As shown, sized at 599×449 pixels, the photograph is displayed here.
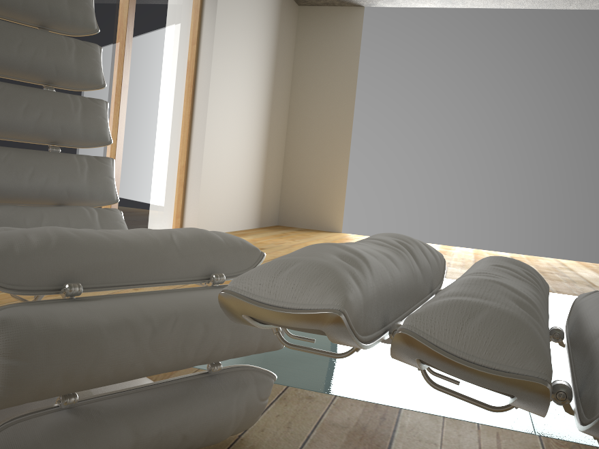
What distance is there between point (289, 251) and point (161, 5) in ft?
6.38

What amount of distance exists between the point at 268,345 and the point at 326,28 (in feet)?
19.5

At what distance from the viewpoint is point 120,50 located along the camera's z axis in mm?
3722

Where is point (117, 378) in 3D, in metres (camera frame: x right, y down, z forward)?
(-0.26, 0.22, 0.87)

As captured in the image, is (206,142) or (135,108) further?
(206,142)

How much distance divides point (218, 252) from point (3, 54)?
74cm

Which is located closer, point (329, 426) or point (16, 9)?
point (329, 426)

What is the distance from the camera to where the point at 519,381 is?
0.46 metres

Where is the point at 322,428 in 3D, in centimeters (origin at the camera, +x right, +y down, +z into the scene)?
(5, 42, 126)

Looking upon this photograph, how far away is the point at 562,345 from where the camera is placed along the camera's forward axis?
2.76 ft

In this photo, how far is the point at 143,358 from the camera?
0.89 m

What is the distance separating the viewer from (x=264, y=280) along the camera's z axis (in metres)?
0.55

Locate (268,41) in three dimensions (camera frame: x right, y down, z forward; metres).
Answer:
(-0.30, -1.78, 5.83)

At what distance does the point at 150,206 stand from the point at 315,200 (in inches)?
104

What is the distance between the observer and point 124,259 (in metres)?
0.96

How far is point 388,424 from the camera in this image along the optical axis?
1326mm

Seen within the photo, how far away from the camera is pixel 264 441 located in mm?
1174

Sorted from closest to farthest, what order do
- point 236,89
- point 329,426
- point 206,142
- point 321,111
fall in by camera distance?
point 329,426 → point 206,142 → point 236,89 → point 321,111

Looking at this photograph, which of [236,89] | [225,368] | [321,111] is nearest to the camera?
[225,368]

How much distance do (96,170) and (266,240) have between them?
11.6 feet

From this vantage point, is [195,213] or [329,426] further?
[195,213]

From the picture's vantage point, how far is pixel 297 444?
1.18 metres

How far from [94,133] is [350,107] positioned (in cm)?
520
